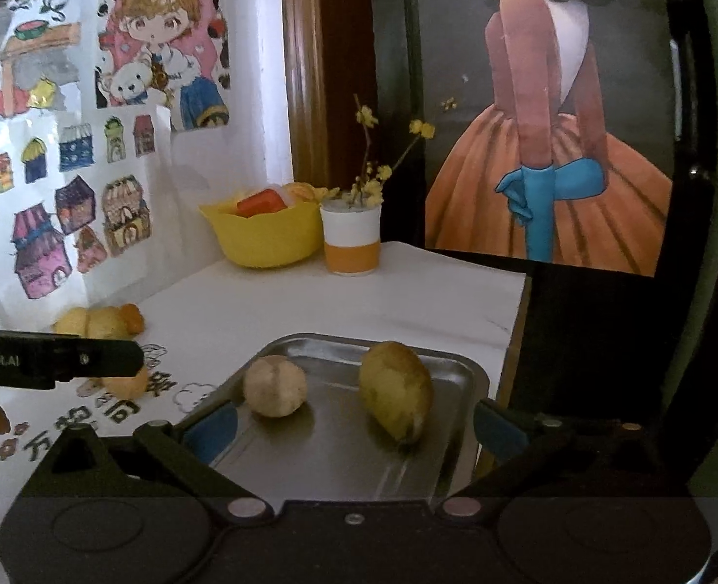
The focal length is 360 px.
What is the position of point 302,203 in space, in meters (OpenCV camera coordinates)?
(-0.084, -0.132, 0.529)

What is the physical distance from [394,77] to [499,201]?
36.2cm

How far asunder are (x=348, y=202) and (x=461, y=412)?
32.2cm

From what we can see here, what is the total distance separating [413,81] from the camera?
70.0 centimetres

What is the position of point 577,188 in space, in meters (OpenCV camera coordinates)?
(0.478, -0.233, 0.678)

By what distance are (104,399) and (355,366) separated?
0.253 m

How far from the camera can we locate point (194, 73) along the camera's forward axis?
1.573ft

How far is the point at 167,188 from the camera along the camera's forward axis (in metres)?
0.493

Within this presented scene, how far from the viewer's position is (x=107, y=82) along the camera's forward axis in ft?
1.154

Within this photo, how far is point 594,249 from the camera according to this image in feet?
2.354

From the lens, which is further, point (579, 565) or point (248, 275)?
point (248, 275)

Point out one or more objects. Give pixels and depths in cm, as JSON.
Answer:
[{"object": "metal tray", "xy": [332, 461], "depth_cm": 22.5}, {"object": "round tan fruit", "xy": [275, 385], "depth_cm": 25.3}, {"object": "yellow mango", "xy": [396, 398], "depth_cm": 22.8}]

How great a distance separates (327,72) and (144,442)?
0.661 meters

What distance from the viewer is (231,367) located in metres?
0.334

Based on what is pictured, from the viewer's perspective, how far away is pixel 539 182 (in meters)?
0.706

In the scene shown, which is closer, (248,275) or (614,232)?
(248,275)

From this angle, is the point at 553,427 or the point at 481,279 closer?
the point at 553,427

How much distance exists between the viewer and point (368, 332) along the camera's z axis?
382mm
